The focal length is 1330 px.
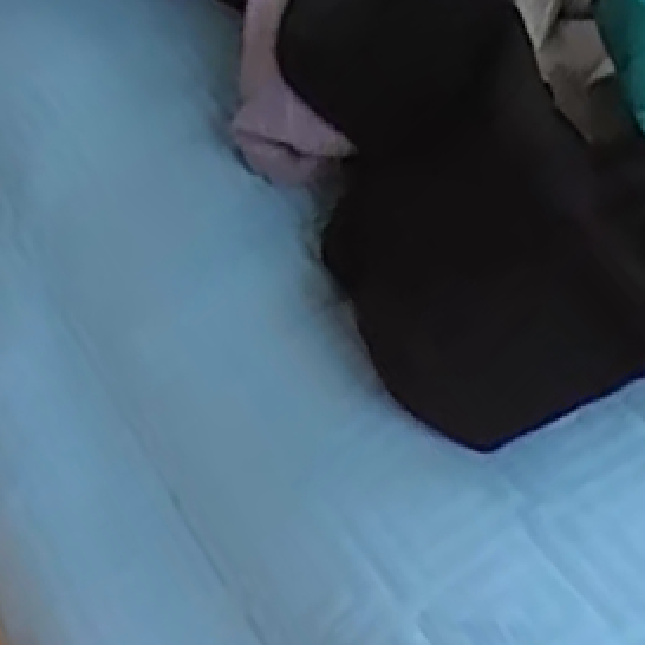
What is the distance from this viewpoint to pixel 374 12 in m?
0.614

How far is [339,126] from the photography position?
24.13 inches

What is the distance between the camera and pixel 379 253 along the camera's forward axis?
0.570 metres

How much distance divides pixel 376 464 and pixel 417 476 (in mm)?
18

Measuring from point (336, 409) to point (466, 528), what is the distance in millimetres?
84

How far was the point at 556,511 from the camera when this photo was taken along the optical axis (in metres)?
0.503

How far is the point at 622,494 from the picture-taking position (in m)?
0.505

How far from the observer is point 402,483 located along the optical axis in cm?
51.9

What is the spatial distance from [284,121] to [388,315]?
0.369 ft

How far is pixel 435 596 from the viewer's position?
1.595 ft

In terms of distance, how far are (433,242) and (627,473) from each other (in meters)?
0.123

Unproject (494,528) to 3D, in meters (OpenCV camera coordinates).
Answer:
(0.065, 0.076, 0.501)

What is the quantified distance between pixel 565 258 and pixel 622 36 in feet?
0.298

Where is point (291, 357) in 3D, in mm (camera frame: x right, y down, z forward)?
(-13, 15, 582)

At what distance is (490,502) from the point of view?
508mm

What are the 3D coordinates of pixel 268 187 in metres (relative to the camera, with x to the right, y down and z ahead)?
(-0.028, -0.069, 0.678)

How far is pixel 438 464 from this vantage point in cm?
52.2
